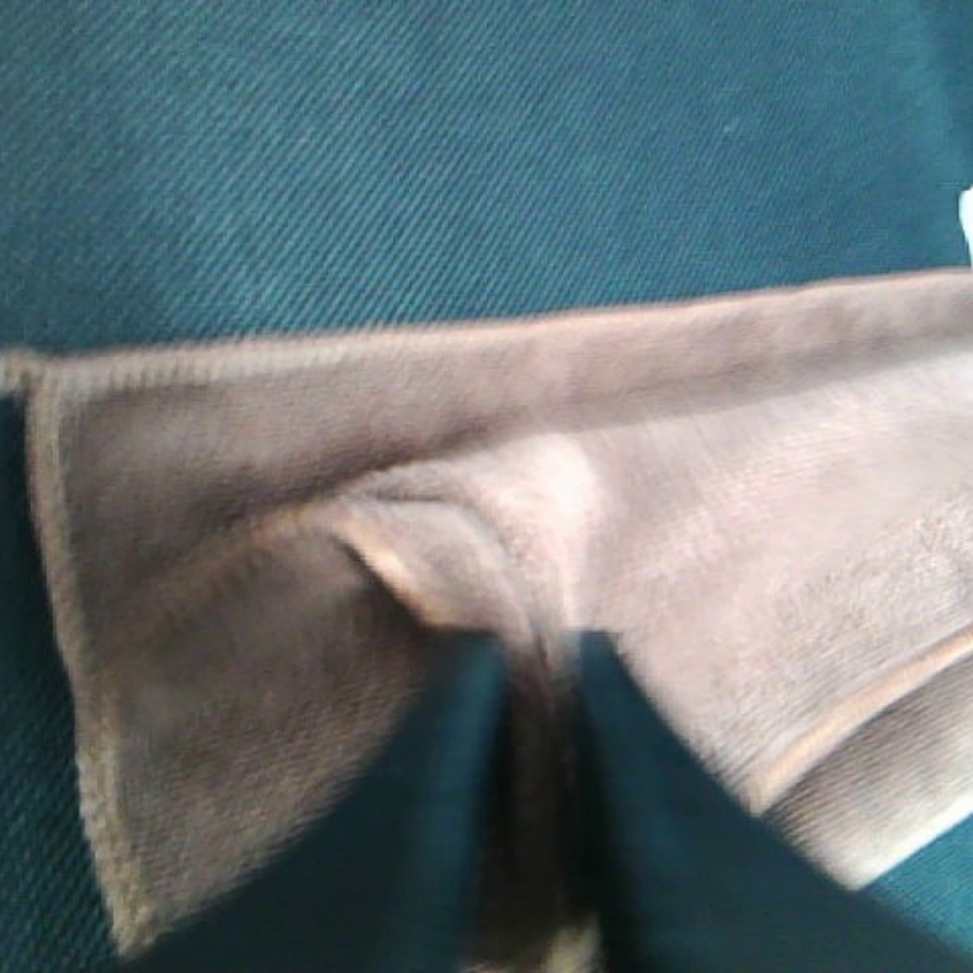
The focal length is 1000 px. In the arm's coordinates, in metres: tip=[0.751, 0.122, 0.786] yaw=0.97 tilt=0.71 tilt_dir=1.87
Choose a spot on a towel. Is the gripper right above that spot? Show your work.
Towel: at (862, 517)
Where the gripper would land: (341, 674)
Error right in the image ≈ 0.120 m
Error up in the image ≈ 0.034 m
Image right, in the arm's axes = (cos(yaw), sin(yaw)) = (cos(0.97), sin(0.97)) = (0.565, 0.825)
Image up, in the arm's axes = (-sin(yaw), cos(yaw)) = (-0.825, 0.565)
Move = error right × image right + error up × image up = 0.120 × (0.565, 0.825) + 0.034 × (-0.825, 0.565) = (0.040, 0.118) m
Goal = tip + move = (0.751, 0.122) + (0.040, 0.118) = (0.791, 0.240) m
Distance to move = √(0.040² + 0.118²) = 0.125 m
Lined up (within 0.02 m)? 0.125 ≥ 0.02, so no
